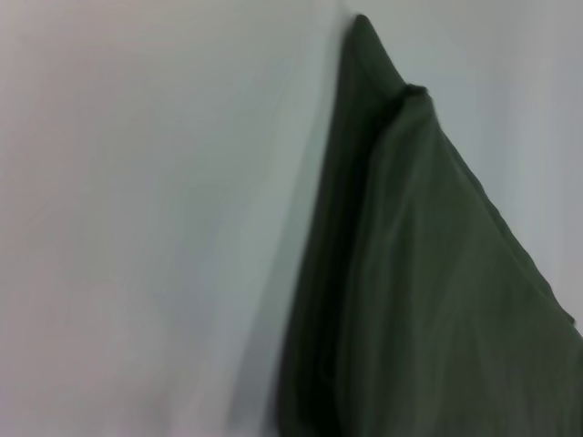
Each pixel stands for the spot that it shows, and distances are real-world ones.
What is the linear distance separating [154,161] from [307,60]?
10.4 cm

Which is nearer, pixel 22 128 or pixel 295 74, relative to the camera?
pixel 22 128

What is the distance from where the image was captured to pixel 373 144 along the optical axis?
11.35 inches

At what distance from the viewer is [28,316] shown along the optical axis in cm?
14.7

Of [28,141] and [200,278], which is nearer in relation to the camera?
[28,141]

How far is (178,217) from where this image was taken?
7.46 inches

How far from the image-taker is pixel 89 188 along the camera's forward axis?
0.535ft

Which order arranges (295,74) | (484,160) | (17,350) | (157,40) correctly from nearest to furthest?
(17,350)
(157,40)
(295,74)
(484,160)

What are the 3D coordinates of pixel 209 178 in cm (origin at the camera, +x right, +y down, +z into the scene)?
(-2.8, -1.5, 20.2)

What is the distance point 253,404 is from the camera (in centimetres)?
21.6

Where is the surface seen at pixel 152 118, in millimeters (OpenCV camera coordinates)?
(-43, -34, 182)

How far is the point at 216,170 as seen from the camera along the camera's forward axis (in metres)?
0.205

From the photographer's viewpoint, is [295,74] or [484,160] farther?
[484,160]

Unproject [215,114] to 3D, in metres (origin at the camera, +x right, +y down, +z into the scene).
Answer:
(-0.026, -0.040, 0.206)

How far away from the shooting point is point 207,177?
7.91 inches

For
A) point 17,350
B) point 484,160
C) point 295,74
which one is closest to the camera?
point 17,350

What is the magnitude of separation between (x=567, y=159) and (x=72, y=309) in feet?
2.189

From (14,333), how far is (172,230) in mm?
59

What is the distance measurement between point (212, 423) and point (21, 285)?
8.7cm

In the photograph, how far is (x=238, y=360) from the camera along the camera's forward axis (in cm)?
21.0

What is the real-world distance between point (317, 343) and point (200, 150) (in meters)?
0.106

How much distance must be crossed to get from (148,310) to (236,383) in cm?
5.1

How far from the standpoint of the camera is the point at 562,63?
67.0 centimetres
